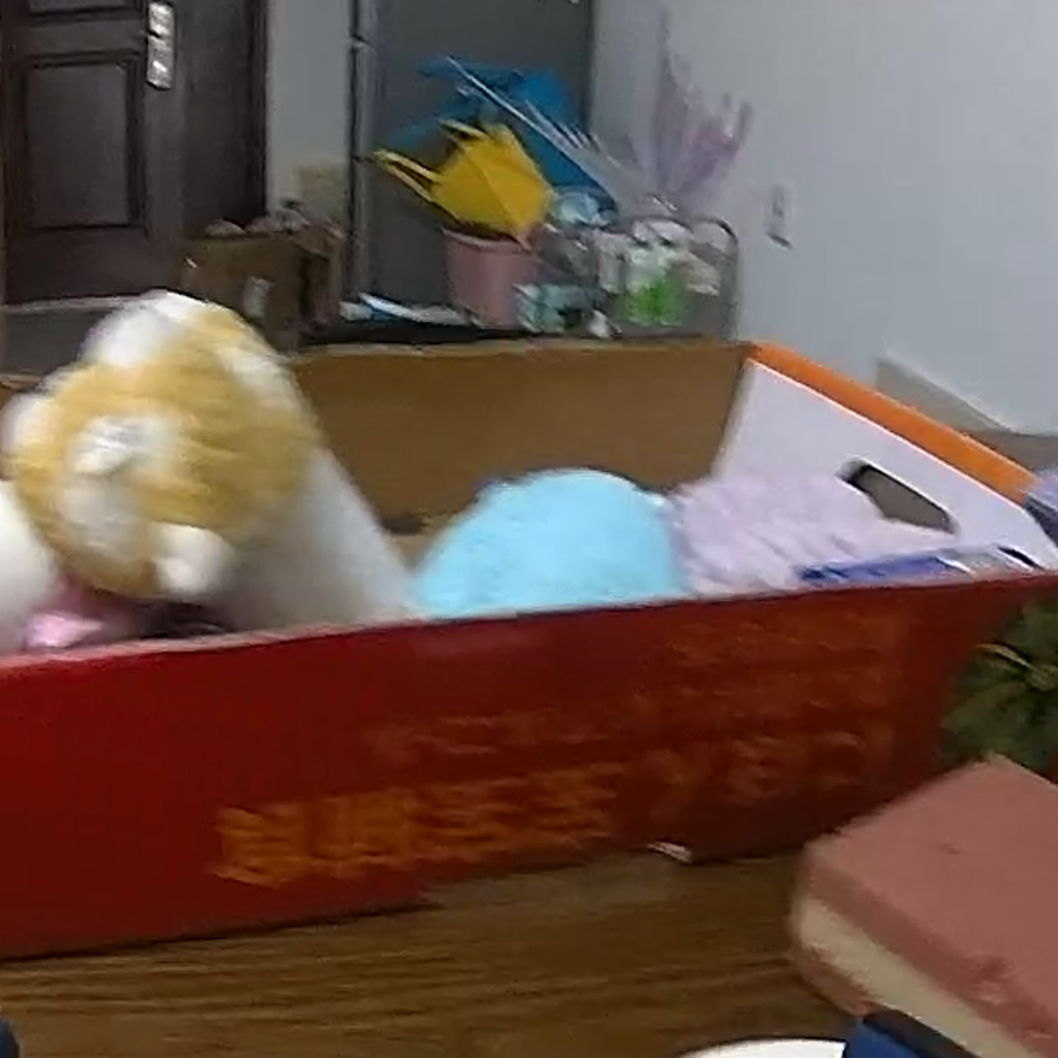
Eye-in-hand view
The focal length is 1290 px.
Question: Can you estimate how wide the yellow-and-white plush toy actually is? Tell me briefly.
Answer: It's about 2.1 in across.

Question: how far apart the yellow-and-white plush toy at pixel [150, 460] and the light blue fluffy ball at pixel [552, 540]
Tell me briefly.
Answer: About 4.7 in, straight-line.

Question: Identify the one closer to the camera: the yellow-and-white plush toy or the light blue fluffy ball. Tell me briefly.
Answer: Pretty sure it's the yellow-and-white plush toy.

